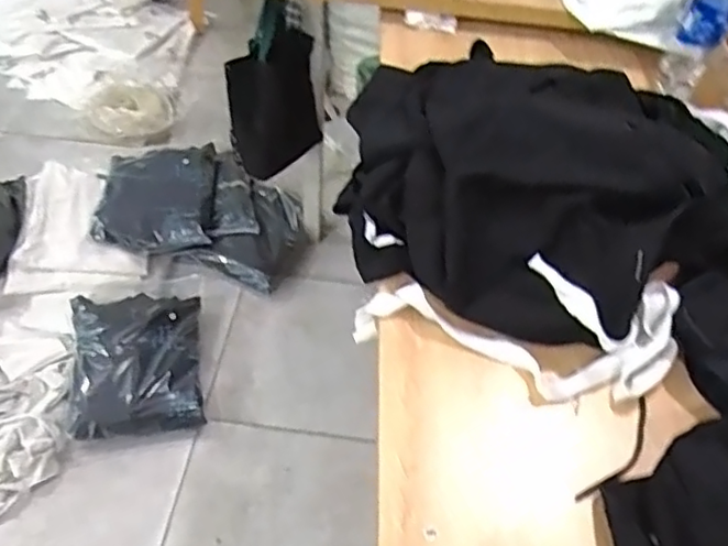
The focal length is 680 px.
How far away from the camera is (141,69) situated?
76.14 inches

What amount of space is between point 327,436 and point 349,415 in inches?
2.40

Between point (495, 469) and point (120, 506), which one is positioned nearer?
point (495, 469)

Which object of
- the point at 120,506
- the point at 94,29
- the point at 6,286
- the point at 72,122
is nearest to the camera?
the point at 120,506

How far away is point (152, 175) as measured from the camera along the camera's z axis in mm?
1560

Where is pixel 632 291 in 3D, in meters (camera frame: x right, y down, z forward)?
(0.233, 0.016, 0.591)

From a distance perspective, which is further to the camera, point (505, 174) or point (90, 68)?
point (90, 68)

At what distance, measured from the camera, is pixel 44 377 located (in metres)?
1.346

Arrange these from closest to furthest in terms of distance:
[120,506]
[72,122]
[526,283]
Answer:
[526,283] < [120,506] < [72,122]

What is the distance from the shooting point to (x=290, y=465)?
130.1cm

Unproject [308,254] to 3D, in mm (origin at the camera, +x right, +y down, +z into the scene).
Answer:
(-134, -44, 1648)

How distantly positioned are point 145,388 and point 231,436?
0.621ft

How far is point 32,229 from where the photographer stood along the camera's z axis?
1569 mm

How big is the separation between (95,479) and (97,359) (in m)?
0.227

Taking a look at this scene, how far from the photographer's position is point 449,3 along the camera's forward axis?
3.168 ft

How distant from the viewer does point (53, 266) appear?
148.0 cm

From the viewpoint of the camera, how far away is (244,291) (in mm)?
1541

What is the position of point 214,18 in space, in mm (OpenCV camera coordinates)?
(-524, -895, 2395)

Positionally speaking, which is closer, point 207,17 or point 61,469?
point 61,469

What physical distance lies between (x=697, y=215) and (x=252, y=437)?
0.943 meters

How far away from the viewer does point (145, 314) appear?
4.667ft

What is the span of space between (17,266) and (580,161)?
4.224 ft

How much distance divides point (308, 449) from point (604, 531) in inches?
34.76
